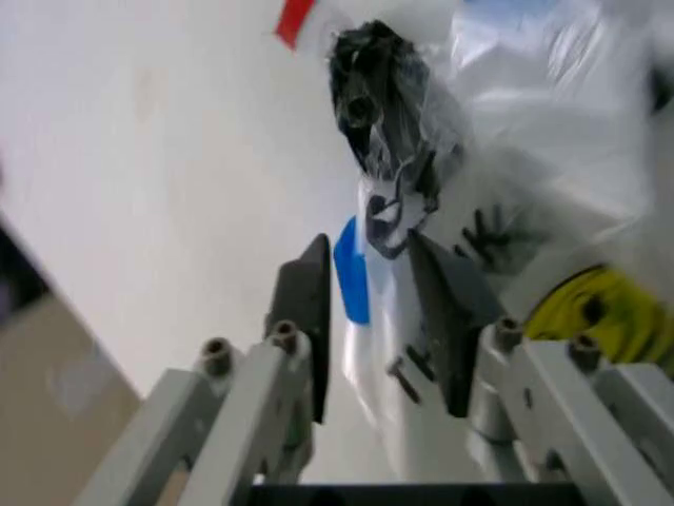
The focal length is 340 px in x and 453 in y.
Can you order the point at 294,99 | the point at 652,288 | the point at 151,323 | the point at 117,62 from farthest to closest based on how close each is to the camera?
the point at 151,323, the point at 117,62, the point at 294,99, the point at 652,288

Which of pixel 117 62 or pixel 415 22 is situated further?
pixel 117 62

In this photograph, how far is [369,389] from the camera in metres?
0.301

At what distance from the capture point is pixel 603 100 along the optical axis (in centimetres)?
18.6

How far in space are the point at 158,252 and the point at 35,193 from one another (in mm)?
391

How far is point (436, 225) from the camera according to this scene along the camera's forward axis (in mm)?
278

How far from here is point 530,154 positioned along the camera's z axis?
226 millimetres

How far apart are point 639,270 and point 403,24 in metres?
0.208

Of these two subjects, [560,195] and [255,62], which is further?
[255,62]

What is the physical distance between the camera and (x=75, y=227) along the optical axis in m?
0.679

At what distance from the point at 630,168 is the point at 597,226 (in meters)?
0.033

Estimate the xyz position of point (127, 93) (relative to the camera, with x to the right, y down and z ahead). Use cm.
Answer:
(-28.5, -16.7, 46.6)

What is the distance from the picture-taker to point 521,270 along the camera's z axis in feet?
0.828

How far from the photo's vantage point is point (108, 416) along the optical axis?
1.896 meters

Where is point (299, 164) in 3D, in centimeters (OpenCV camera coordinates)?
(-3.8, -7.3, 36.7)

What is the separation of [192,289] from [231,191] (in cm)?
18.2

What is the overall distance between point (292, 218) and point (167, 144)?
20.5cm

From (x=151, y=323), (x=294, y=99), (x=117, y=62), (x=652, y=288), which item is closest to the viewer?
(x=652, y=288)

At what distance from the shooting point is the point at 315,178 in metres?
0.363

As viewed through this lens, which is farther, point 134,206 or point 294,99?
point 134,206

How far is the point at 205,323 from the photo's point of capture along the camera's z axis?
561 mm

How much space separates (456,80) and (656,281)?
0.158 metres

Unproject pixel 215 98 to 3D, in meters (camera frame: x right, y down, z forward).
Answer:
(-0.138, -0.136, 0.394)
